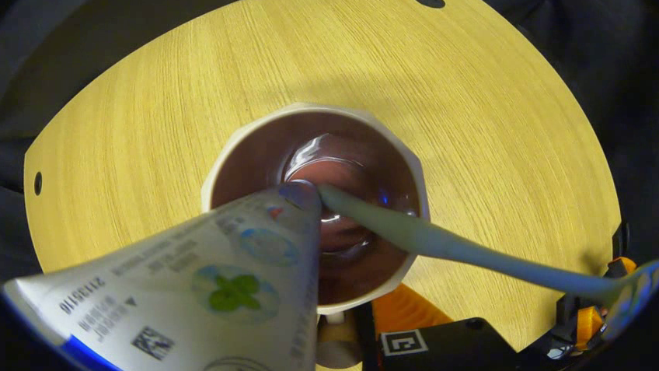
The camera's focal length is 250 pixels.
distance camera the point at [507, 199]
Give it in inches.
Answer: It's 10 in away.
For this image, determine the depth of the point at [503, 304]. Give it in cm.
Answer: That's 25 cm.
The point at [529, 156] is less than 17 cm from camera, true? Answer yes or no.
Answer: No.
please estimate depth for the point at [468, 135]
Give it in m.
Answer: It's about 0.26 m away.
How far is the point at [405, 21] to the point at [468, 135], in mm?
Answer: It's about 220 mm.
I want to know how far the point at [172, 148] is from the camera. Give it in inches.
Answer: 11 in, roughly.
